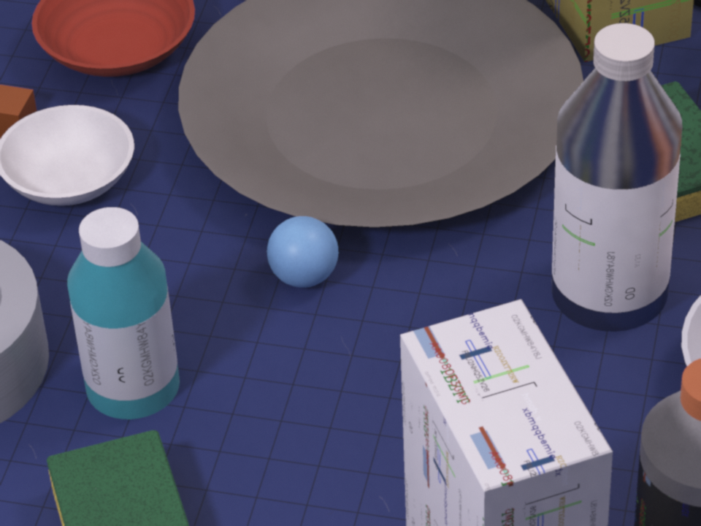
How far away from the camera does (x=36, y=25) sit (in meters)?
1.422

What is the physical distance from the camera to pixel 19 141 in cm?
135.8

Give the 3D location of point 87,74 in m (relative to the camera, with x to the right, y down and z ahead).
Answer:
(-0.162, -0.116, 1.406)

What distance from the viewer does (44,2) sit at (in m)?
1.438

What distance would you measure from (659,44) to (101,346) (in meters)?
0.442

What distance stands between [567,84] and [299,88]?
165 mm

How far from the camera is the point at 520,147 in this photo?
1343 millimetres

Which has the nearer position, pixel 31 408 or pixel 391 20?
pixel 31 408

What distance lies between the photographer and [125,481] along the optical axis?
1152mm

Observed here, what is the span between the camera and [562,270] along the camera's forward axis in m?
1.241

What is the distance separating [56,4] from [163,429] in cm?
35.5

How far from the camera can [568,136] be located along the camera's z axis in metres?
1.177

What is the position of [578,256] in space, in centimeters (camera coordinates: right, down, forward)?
(12.2, -0.3, 122.1)

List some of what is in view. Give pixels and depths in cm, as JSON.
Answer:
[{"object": "bottle", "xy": [615, 188], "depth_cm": 117.7}, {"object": "ball", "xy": [302, 251], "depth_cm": 125.6}]

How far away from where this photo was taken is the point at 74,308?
1.176 metres

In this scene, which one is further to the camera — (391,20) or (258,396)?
(391,20)

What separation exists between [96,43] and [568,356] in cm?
39.3
